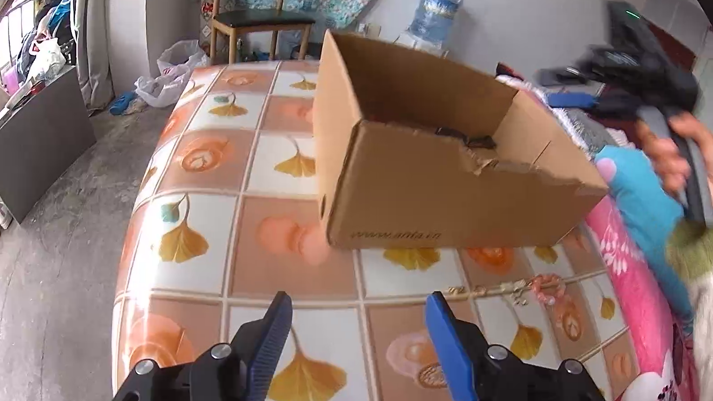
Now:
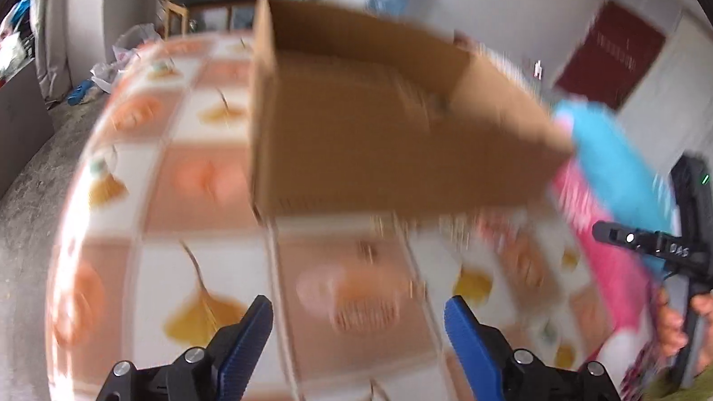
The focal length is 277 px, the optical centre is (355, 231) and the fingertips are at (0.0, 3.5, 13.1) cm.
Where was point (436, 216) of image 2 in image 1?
[499, 282]
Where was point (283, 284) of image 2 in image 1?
[374, 350]
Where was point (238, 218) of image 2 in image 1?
[328, 282]
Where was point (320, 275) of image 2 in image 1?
[406, 342]
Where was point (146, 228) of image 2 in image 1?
[231, 288]
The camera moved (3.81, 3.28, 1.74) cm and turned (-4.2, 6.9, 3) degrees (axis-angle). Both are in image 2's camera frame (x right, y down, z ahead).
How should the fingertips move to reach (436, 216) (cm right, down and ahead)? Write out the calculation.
Match in image 1: (499, 282)
Lens distortion: too large to triangulate
Depth by eye ≈ 23.2 cm
Right of the camera ≈ 7.1 cm
Down from the camera ≈ -1.3 cm
From the fingertips = (right, down, depth) − fingertips = (7.1, -1.3, 23.2) − (0.0, 3.5, 13.1) = (7.1, -4.8, 10.1) cm
Is that point where the fingertips would close? no
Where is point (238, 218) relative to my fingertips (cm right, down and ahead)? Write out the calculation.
Match in image 1: (328, 282)
Lens distortion: too large to triangulate
Depth by eye ≈ 17.5 cm
Right of the camera ≈ -7.9 cm
Down from the camera ≈ -0.9 cm
From the fingertips = (right, down, depth) − fingertips = (-7.9, -0.9, 17.5) − (0.0, 3.5, 13.1) = (-7.9, -4.4, 4.4) cm
Is that point where the fingertips would close? no
